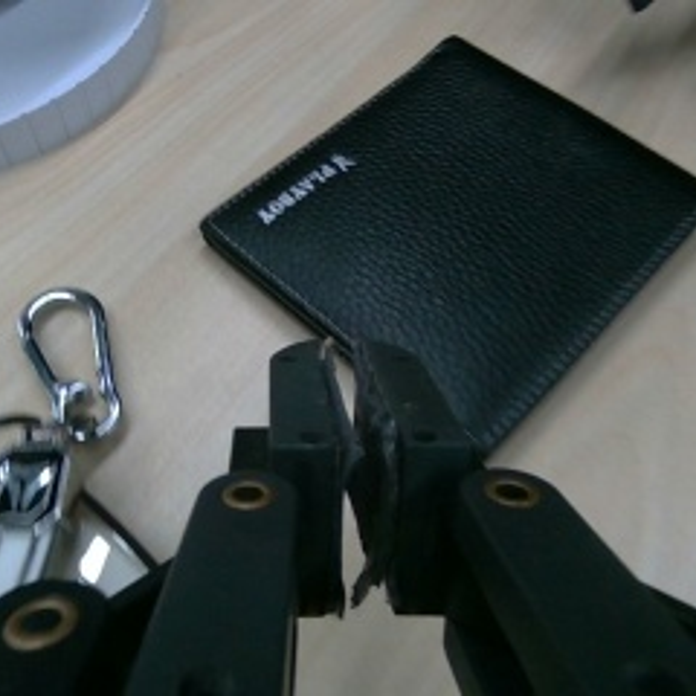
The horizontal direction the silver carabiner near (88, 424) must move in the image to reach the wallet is right.
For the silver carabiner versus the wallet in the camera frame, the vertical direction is down.
